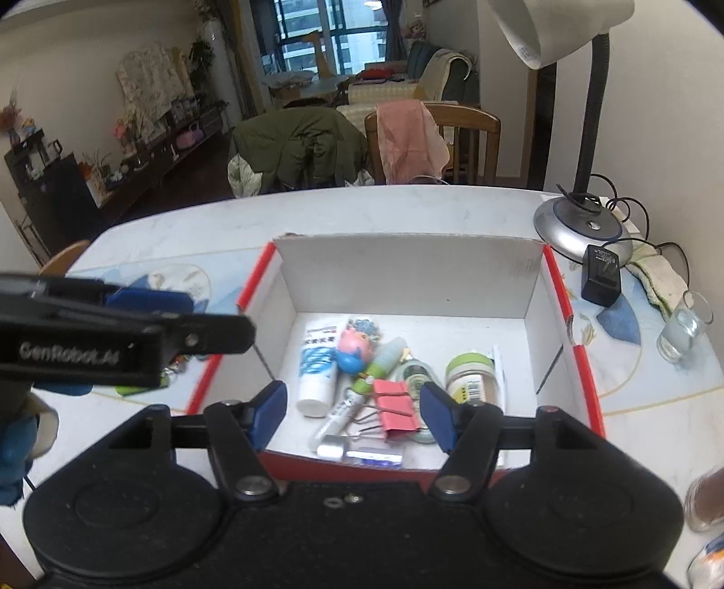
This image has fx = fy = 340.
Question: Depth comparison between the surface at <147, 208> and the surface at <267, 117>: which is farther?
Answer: My answer is the surface at <147, 208>.

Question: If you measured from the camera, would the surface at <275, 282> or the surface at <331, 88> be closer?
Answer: The surface at <275, 282> is the nearer one.

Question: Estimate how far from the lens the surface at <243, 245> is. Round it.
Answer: It's 55 centimeters away.

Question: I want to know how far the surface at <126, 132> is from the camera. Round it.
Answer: Close to 245 centimeters.

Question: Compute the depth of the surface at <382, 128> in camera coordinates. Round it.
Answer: It's roughly 100 centimeters from the lens.

